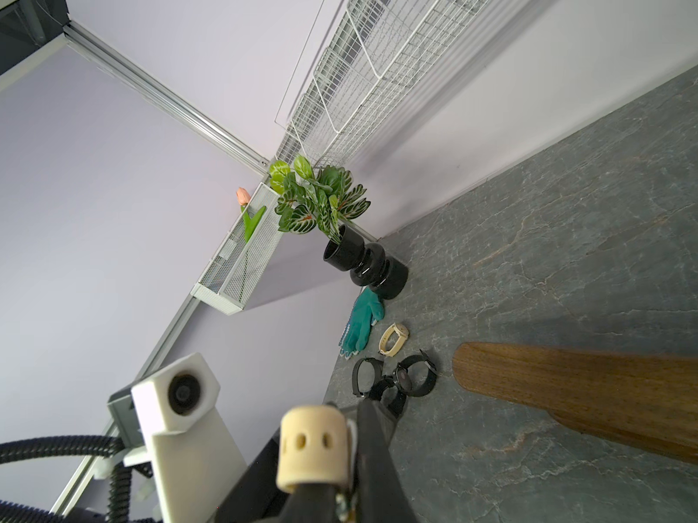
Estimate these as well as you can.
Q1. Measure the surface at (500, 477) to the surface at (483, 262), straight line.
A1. About 28 centimeters

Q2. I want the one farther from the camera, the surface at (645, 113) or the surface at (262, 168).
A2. The surface at (262, 168)

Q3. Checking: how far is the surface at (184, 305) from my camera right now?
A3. About 66 centimeters

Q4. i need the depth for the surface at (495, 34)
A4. About 43 centimeters

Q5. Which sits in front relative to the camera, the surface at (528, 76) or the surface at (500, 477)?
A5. The surface at (500, 477)

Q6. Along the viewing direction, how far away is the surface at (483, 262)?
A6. About 50 centimeters

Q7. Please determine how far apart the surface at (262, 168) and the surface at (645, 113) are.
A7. About 80 centimeters

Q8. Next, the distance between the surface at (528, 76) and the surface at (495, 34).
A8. About 8 centimeters

